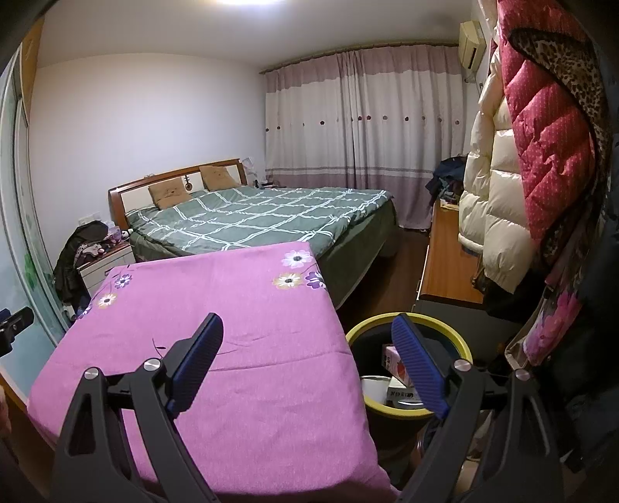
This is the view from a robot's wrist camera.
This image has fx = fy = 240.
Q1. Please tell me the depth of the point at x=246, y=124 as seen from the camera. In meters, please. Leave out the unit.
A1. 3.13

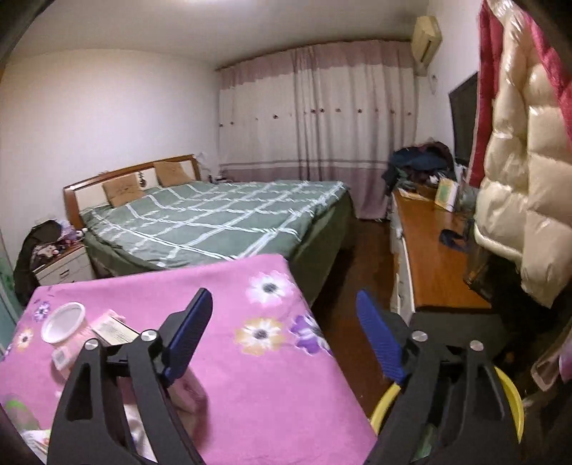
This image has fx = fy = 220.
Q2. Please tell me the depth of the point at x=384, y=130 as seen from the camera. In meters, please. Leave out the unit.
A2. 2.30

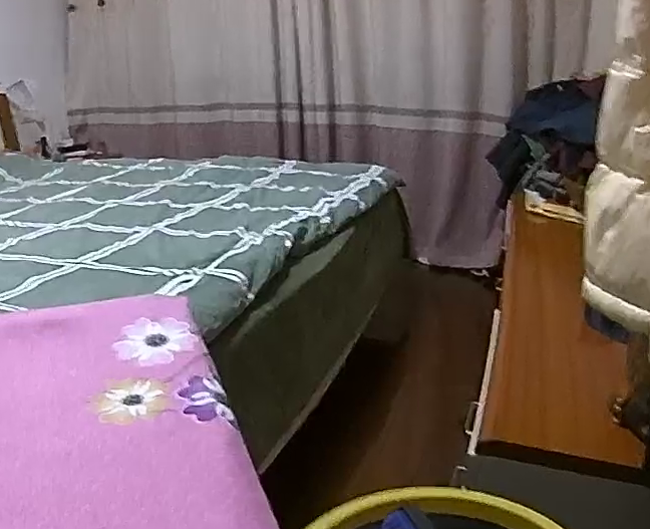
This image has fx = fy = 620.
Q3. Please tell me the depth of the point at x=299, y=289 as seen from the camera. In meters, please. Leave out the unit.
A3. 1.35

